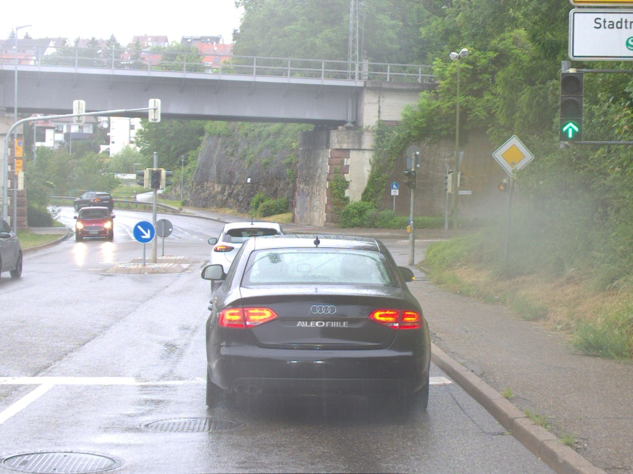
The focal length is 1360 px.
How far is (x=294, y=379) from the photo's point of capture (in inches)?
379

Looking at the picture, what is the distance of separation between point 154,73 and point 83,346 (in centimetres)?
5735

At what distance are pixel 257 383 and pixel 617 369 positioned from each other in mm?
5074

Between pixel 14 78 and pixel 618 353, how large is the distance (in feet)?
197

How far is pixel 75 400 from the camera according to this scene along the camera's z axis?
11.3 meters

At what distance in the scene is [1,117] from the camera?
70.9 m

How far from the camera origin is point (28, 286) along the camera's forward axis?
1128 inches

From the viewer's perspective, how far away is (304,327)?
31.7ft

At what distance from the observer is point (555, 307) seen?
66.6 feet

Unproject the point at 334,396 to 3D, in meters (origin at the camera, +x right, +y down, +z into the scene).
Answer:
(0.12, 1.13, 9.66)

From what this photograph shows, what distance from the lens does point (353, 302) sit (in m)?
9.75

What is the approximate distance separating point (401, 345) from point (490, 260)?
22675 mm

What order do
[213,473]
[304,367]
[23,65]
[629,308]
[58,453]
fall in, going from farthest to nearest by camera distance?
1. [23,65]
2. [629,308]
3. [304,367]
4. [58,453]
5. [213,473]

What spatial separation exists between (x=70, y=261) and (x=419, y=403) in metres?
26.7

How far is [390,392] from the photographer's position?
9679 millimetres

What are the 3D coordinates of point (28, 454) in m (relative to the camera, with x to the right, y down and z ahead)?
(-1.86, 1.40, 8.73)

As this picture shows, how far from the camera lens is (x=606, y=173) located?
2150cm

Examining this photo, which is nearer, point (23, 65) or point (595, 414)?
point (595, 414)

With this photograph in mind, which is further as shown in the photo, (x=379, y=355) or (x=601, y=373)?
(x=601, y=373)

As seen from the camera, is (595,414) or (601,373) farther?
(601,373)

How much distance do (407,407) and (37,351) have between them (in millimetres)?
6837

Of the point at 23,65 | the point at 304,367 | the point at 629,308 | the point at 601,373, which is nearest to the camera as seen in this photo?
the point at 304,367

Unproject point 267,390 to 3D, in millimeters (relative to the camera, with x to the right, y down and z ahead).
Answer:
(-351, 1093, 9692)
